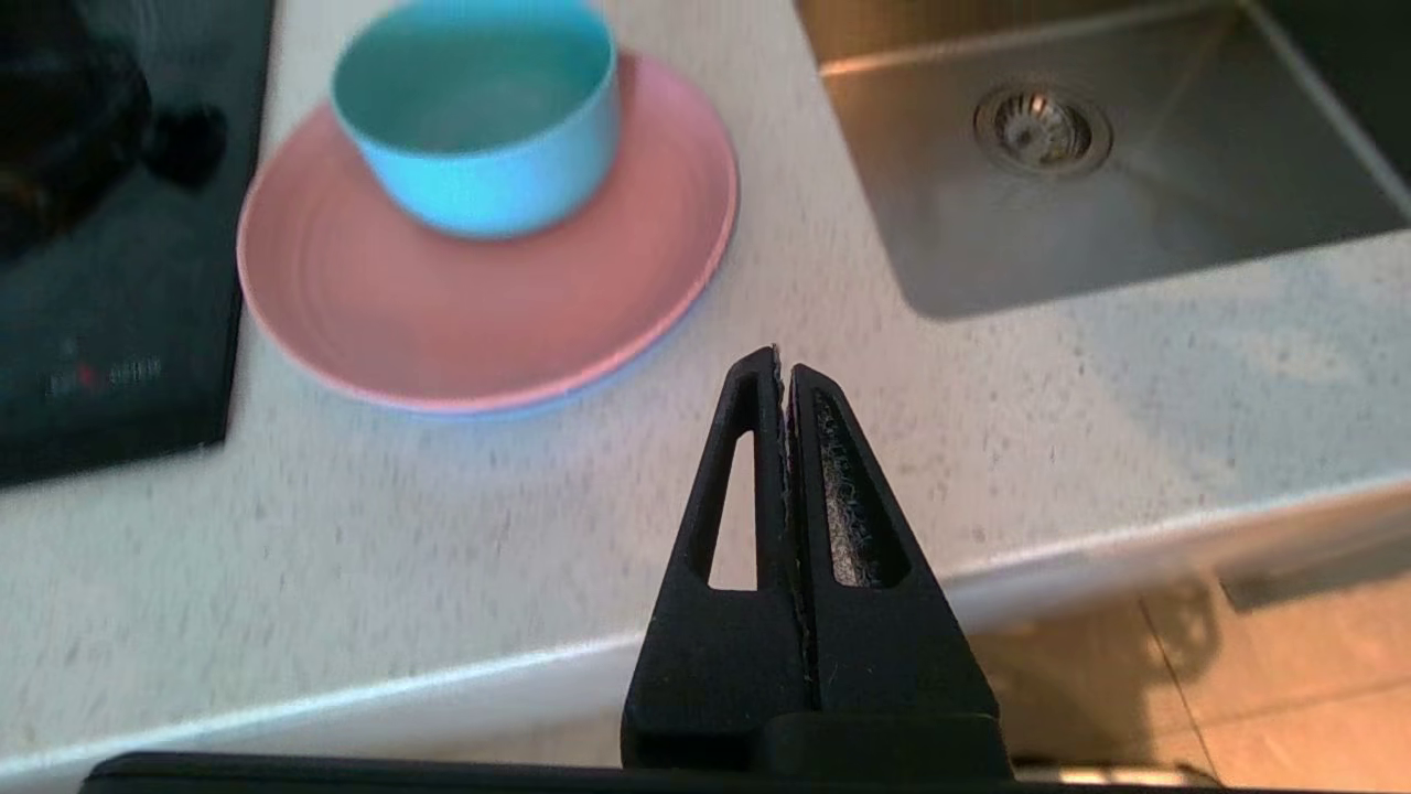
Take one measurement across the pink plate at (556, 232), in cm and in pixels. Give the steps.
Actual span ~ 19.2 cm
Edge pixels: (243, 283), (738, 203)
Span in pixels = sqrt((738 - 243)**2 + (283 - 203)**2) = 501 px
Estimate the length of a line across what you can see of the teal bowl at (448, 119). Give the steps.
Actual span ~ 11.0 cm
Edge pixels: (338, 119), (613, 119)
Span in pixels = 613 - 338 = 275 px
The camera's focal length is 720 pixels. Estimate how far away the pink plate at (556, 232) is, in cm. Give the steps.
Depth = focal length * actual span / span in pixels = 720 * 19.2 / 501 = 27.6 cm
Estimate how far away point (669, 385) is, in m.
0.283
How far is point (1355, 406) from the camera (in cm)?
26.3
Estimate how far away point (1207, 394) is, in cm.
26.7
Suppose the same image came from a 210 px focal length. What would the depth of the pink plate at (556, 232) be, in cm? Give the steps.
Depth = focal length * actual span / span in pixels = 210 * 19.2 / 501 = 8.0 cm
